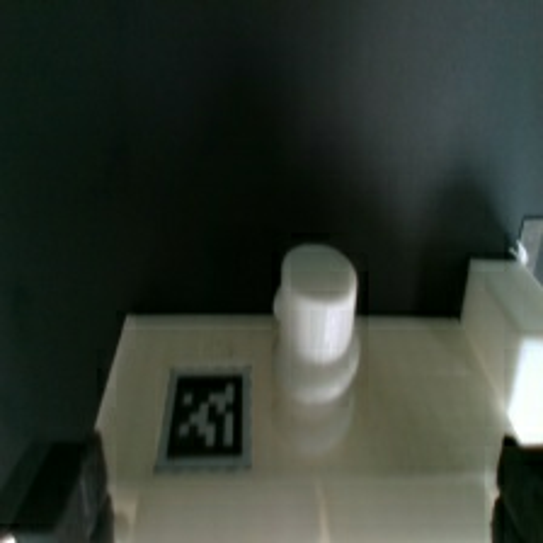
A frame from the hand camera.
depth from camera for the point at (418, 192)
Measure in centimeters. 13.1 cm
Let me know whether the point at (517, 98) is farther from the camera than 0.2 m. No
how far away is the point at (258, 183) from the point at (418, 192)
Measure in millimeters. 55 mm
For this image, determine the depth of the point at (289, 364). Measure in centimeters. 10.2 cm
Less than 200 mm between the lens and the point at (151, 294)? Yes
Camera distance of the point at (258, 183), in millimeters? 126 mm
